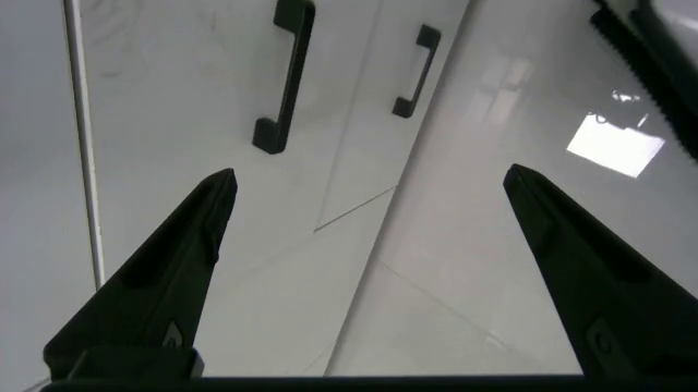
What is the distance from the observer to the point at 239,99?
0.218 meters

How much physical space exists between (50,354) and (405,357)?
0.833m

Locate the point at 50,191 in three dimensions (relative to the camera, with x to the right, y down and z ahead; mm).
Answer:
(-140, -6, 166)

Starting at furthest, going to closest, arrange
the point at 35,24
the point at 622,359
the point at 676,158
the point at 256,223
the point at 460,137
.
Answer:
the point at 460,137, the point at 676,158, the point at 256,223, the point at 35,24, the point at 622,359

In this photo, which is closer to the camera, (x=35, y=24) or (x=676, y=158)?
(x=35, y=24)

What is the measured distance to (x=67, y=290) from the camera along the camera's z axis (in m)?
0.197

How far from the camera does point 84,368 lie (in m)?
0.060

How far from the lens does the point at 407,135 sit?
42.4 cm

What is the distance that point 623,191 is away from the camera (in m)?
0.498

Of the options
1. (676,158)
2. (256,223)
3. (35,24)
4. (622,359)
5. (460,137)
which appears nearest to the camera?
(622,359)

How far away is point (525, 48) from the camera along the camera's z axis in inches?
20.22

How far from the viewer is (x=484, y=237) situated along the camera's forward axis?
628mm

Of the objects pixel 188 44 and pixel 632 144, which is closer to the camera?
pixel 188 44

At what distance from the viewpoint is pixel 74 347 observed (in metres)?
0.064

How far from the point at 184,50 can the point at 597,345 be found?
203mm

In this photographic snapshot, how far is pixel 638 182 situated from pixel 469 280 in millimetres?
304

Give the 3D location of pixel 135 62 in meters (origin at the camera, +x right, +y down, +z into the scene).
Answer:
(-0.100, -0.066, 0.165)

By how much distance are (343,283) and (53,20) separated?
16.88 inches

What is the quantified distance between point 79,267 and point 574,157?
58.6cm

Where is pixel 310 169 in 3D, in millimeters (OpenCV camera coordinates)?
(-34, -29, 310)

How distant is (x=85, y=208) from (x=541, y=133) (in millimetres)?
560

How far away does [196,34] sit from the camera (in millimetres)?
179
